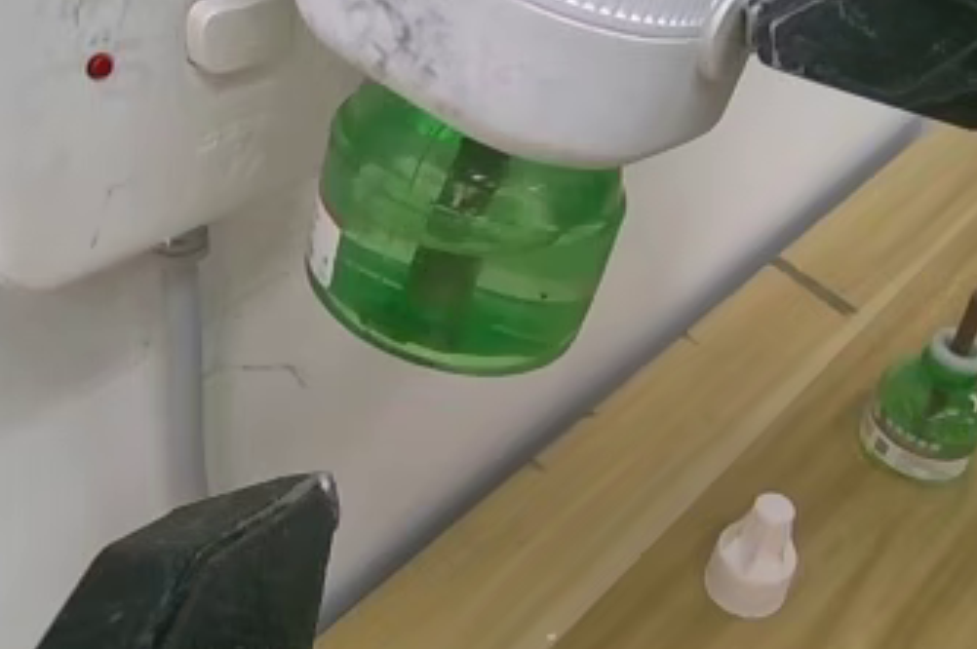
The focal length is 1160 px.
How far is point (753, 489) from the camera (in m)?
0.39
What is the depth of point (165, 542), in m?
0.08
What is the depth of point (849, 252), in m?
0.50
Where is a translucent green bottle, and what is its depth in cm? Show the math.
Pixel: (460, 252)
Endpoints: (322, 197), (592, 293)
Size in pixels = √((592 - 322)² + (293 - 197)²) = 287 px
True size ≈ 3.6 cm
Distance from the camera = focal length · true size / size in pixels = 1160 · 3.6 / 287 = 14.6 cm
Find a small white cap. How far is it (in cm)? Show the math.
Pixel: (753, 559)
Endpoints: (719, 542), (794, 567)
Size in pixels = √((794 - 719)² + (567 - 542)²) = 79 px
True size ≈ 2.4 cm
Distance from the camera = focal length · true size / size in pixels = 1160 · 2.4 / 79 = 35.2 cm
